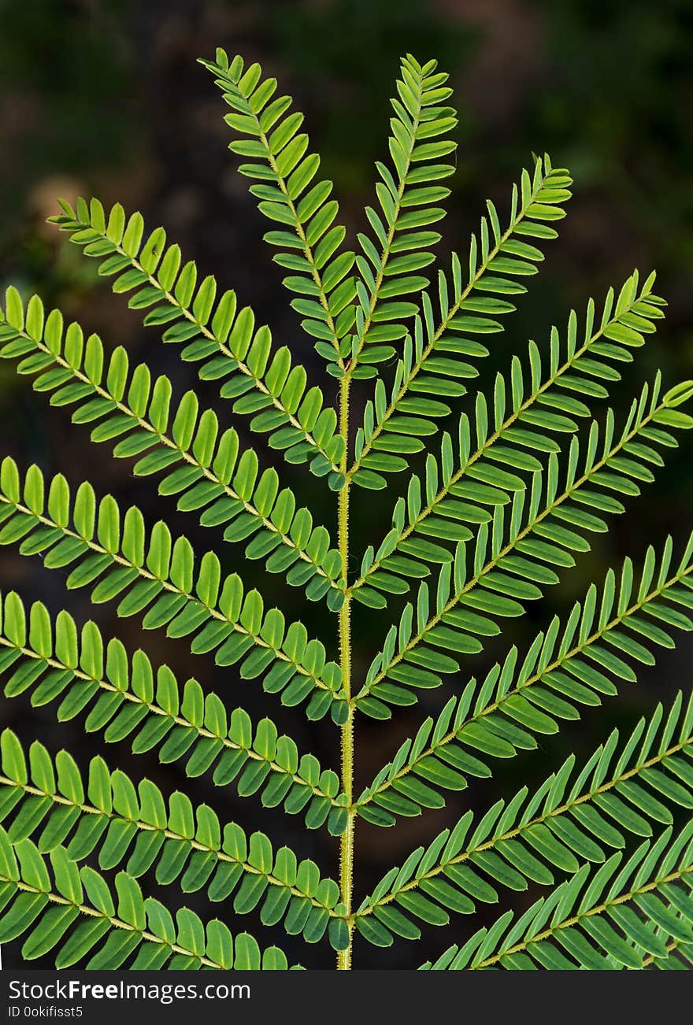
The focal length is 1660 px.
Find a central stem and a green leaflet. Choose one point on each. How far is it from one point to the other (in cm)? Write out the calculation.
Central stem: pixel (346, 684), depth ≈ 20.5 cm
Green leaflet: pixel (456, 325), depth ≈ 20.1 cm
Offset across the image ≈ 4.6 cm
Depth offset = 20.5 - 20.1 = 0.4 cm
Total distance = √(offset across the image² + depth offset²) = √(4.6² + 0.4²) = 4.6 cm
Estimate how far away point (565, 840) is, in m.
0.197
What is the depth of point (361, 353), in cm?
20.5
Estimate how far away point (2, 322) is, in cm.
19.5
